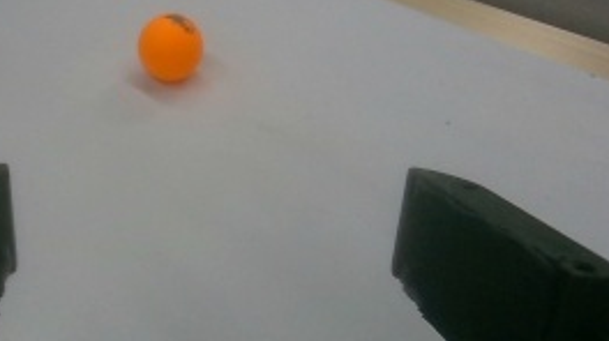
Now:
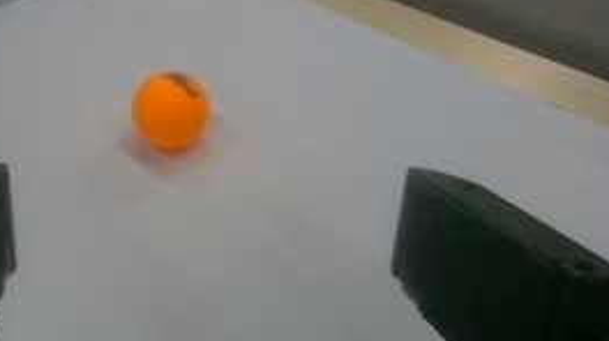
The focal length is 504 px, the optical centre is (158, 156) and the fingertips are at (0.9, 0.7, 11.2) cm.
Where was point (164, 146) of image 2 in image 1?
[165, 78]
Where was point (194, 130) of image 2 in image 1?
[191, 63]
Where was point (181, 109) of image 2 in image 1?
[178, 44]
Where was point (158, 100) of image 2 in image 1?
[158, 37]
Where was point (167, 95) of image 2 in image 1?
[166, 32]
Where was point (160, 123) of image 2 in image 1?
[160, 57]
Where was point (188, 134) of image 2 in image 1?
[185, 67]
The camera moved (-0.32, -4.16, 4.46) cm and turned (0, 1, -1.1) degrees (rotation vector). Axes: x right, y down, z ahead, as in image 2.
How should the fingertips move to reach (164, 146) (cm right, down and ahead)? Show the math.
Same point in image 1: (165, 78)
Lens distortion: small
Without the rotation = (165, 78) rotated by (0, -1, 1.1) degrees = (158, 78)
Disparity in y = 78 − 146 = -68 px
Pixels from centre = 78 − 156 = -78 px
Depth = (focal length × move down − pixels from centre × move ahead) ÷ disparity = (504 × (-4.16) − (-78) × 4.46) ÷ (-68) = (-2096.64 − (-347.88)) ÷ (-68) = -1748.76 ÷ (-68) = 25.7 cm
Right of the camera = (x − centre x) × depth ÷ focal length = (164 − 158) × 25.7 ÷ 504 = 0.3 cm
Down from the camera = (y − centre y) × depth ÷ focal length = (146 − 156) × 25.7 ÷ 504 = -0.5 cm
From the fingertips = (right, down, depth) − fingertips = (0.3, -0.5, 25.7) − (0.9, 0.7, 11.2) = (-0.6, -1.2, 14.5) cm
If I closed now, would that point be between the fingertips? no
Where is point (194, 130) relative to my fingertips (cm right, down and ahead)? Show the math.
Same point in image 1: (191, 63)
Lens distortion: small
Without the rotation = (191, 63) rotated by (0, -1, 1.1) degrees = (184, 64)
Disparity in y = 64 − 130 = -66 px
Pixels from centre = 64 − 156 = -92 px
Depth = (focal length × move down − pixels from centre × move ahead) ÷ disparity = (504 × (-4.16) − (-92) × 4.46) ÷ (-66) = (-2096.64 − (-410.32)) ÷ (-66) = -1686.32 ÷ (-66) = 25.6 cm
Right of the camera = (x − centre x) × depth ÷ focal length = (194 − 158) × 25.6 ÷ 504 = 1.8 cm
Down from the camera = (y − centre y) × depth ÷ focal length = (130 − 156) × 25.6 ÷ 504 = -1.3 cm
From the fingertips = (right, down, depth) − fingertips = (1.8, -1.3, 25.6) − (0.9, 0.7, 11.2) = (0.9, -2.0, 14.4) cm
If I closed now, would that point be between the fingertips? no
